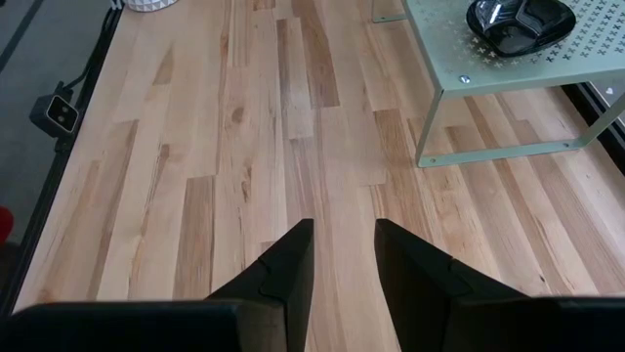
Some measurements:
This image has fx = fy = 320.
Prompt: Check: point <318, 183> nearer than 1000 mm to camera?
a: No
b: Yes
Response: b: Yes

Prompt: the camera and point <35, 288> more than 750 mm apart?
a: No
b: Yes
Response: a: No

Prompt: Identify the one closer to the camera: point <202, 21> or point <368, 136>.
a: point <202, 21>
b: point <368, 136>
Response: b: point <368, 136>

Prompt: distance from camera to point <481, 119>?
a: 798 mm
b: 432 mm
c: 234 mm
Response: b: 432 mm

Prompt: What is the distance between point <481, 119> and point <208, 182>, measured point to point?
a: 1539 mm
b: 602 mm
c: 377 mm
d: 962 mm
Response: c: 377 mm

